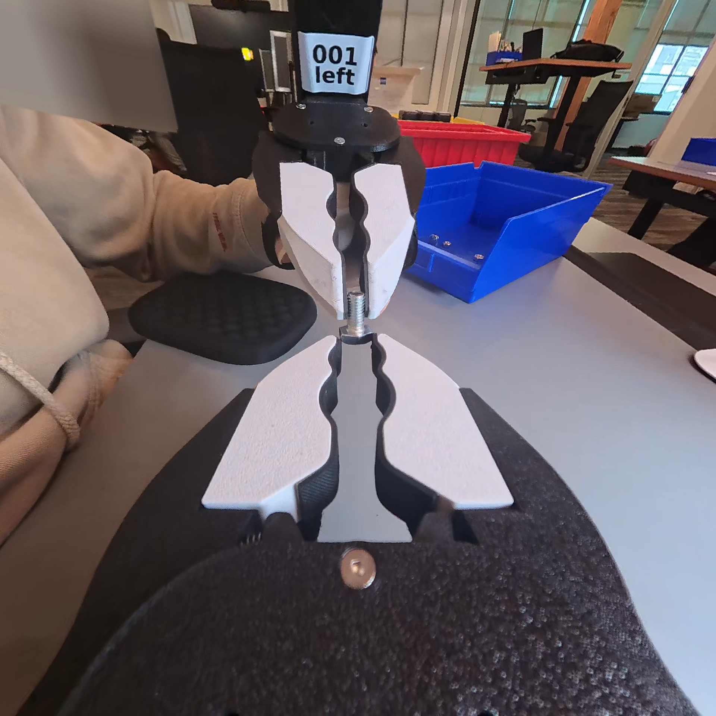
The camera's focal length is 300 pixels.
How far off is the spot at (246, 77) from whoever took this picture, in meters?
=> I'd estimate 1.091 meters.
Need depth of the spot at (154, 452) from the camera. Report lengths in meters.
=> Its depth is about 0.205 meters.
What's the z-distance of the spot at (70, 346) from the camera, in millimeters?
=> Somewhere near 217 millimeters.
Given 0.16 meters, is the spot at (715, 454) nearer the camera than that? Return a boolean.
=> False
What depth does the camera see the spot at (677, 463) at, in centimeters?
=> The spot at (677, 463) sits about 21.2 centimeters away.
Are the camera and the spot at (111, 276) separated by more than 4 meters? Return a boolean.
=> False
